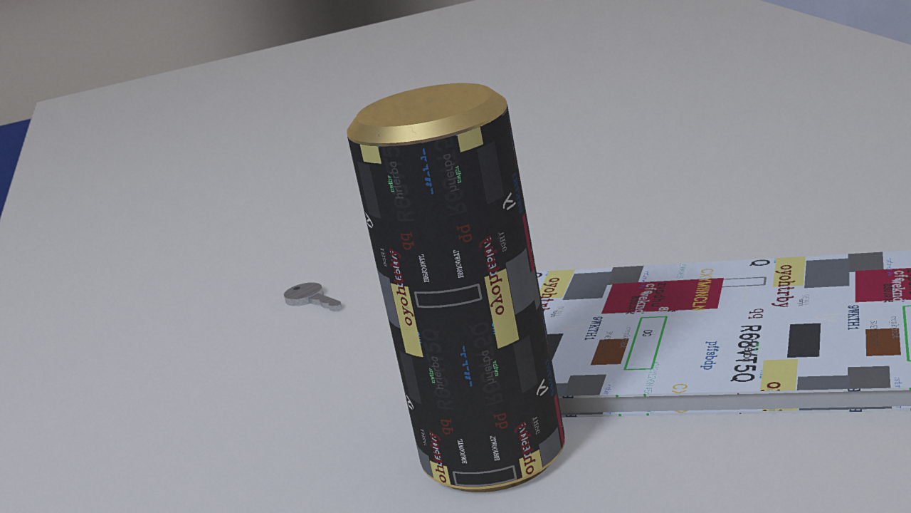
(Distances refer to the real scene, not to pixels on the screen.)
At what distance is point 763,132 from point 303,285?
0.948 ft

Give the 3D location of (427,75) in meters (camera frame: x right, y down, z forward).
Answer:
(-0.023, -0.146, 1.022)

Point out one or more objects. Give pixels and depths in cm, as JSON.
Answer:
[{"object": "key", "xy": [310, 296], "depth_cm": 62.6}]

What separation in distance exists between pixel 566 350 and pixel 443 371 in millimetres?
101

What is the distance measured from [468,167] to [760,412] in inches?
5.80

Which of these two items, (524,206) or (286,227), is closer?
(524,206)

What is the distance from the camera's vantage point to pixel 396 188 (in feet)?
1.303

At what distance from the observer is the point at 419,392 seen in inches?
16.94

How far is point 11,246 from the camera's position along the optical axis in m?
0.805

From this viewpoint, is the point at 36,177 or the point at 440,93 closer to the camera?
the point at 440,93

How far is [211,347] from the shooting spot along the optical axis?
59.9 cm

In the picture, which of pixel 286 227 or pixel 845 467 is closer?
pixel 845 467

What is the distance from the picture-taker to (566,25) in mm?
1101

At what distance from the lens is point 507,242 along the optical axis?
16.12 inches

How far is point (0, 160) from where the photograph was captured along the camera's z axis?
426.7 centimetres

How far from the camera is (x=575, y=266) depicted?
0.608 metres

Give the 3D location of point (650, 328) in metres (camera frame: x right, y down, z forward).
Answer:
(0.079, 0.029, 0.513)

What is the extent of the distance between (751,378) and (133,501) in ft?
0.770
